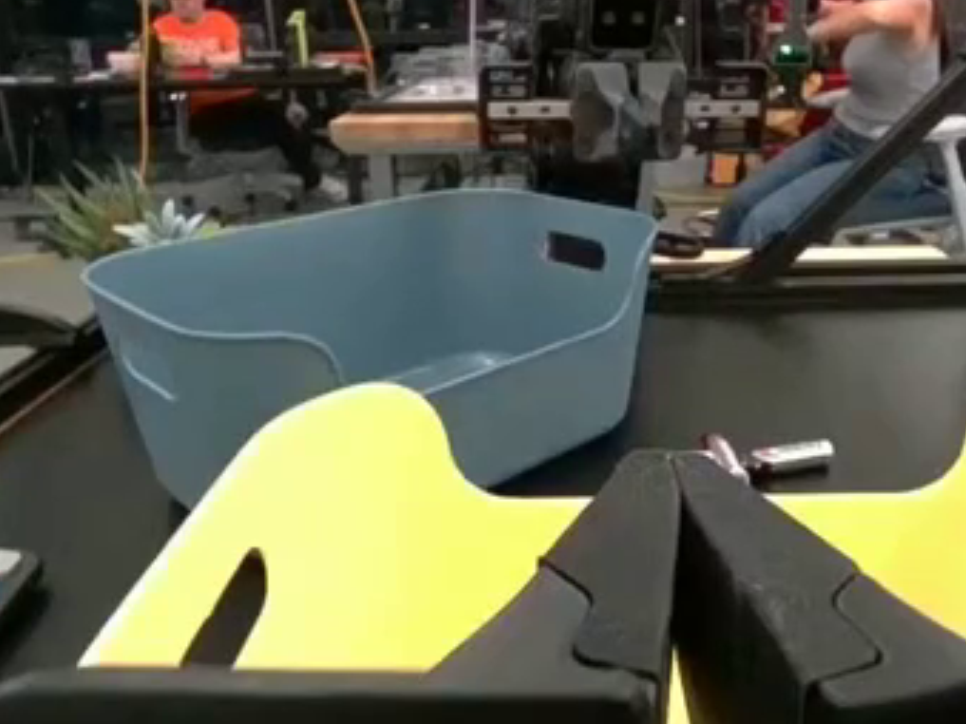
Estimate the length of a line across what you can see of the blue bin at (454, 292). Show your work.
Physical span ≈ 25.6 cm
Edge pixels: (118, 361), (638, 326)
Span in the image = √((638 - 118)² + (361 - 326)²) = 521 px
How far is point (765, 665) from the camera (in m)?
0.068
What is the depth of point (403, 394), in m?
0.310
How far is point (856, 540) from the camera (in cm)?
32.4
